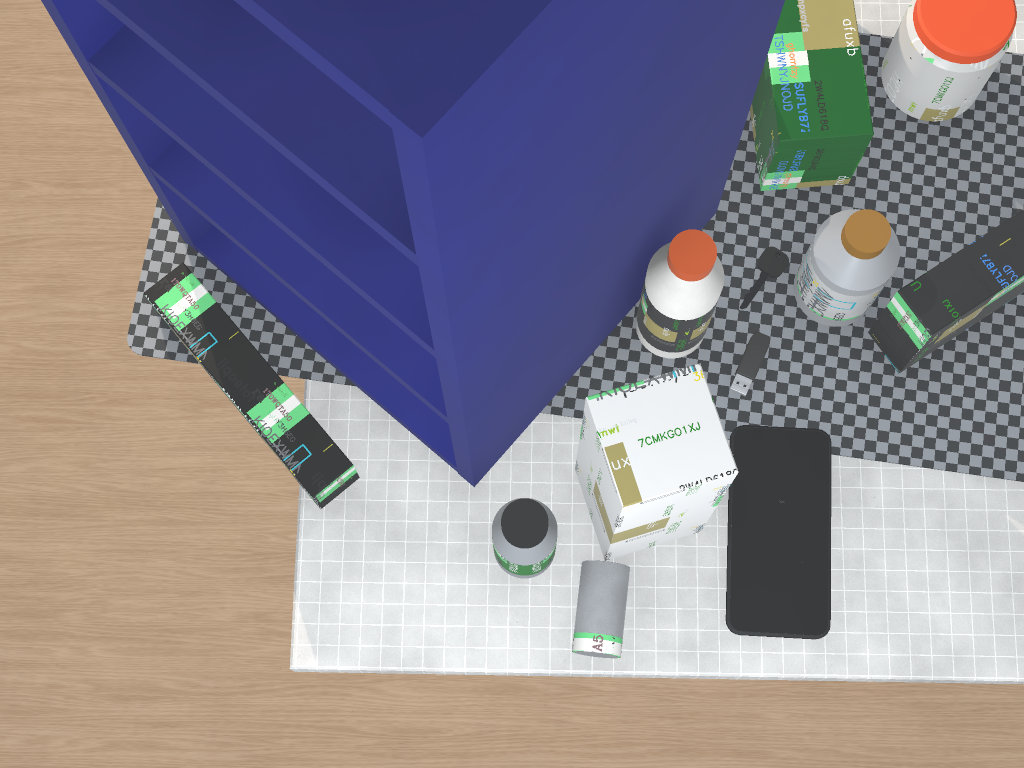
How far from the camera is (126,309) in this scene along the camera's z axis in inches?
83.30

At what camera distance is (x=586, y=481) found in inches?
41.89

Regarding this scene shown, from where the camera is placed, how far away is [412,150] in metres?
0.56

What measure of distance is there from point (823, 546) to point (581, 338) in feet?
0.73

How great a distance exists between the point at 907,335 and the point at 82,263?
1355 millimetres

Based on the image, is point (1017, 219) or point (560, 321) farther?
point (1017, 219)

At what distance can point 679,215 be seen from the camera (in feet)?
3.43

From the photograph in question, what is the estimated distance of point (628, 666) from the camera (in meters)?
1.08

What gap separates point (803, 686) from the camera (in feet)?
6.51

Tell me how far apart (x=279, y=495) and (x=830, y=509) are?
1.08 meters

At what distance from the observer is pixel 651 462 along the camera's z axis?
91.3 cm

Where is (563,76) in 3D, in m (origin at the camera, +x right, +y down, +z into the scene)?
(0.020, -0.119, 0.620)

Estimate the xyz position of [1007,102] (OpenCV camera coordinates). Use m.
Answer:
(0.367, -0.209, 1.186)

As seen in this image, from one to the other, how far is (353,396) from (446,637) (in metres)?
0.18

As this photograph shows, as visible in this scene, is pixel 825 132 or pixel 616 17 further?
pixel 825 132

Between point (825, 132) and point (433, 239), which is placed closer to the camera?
point (433, 239)

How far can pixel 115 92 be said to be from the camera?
2.985 ft
